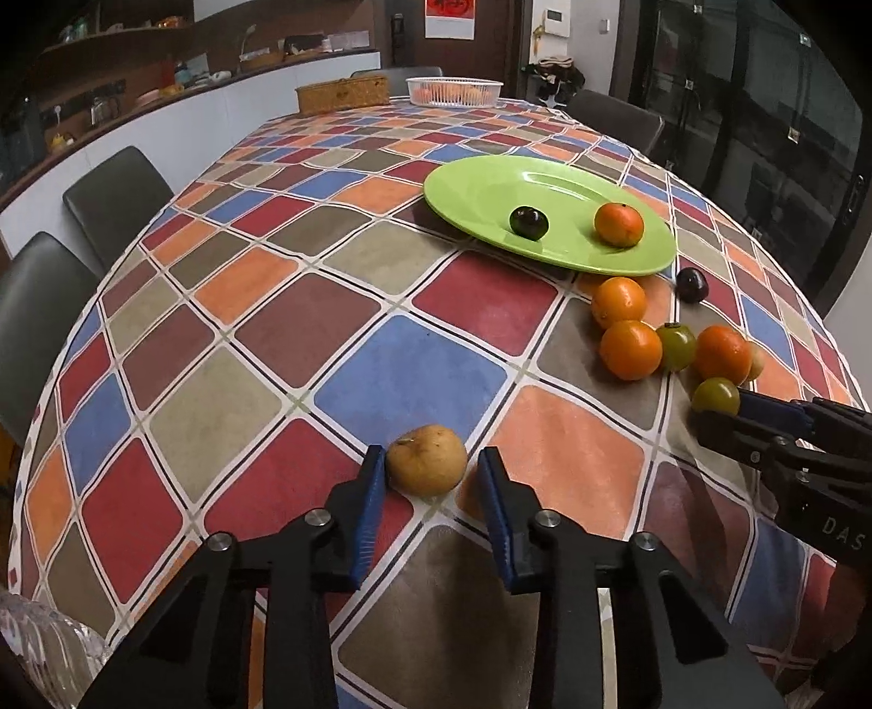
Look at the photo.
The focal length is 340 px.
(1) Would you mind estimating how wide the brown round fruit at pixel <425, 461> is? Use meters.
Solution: 0.027m
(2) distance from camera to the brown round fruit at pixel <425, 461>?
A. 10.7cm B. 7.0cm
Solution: A
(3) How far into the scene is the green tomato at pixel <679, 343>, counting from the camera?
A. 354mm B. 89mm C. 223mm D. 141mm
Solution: D
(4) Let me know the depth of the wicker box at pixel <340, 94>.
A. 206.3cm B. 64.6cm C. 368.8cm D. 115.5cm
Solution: B
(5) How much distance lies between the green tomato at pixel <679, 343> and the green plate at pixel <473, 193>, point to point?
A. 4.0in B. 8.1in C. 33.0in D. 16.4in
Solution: B
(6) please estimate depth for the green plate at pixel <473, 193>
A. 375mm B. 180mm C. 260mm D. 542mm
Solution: C
